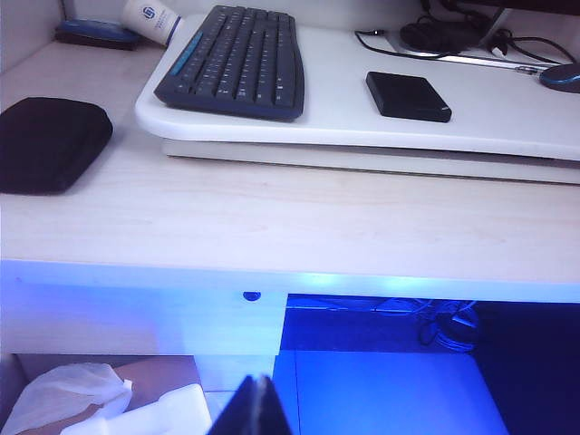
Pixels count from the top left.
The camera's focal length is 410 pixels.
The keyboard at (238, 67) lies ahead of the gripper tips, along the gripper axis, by 44.3 centimeters.
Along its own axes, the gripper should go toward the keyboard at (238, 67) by 6.4 centimeters to the left and 0.0 centimeters up.
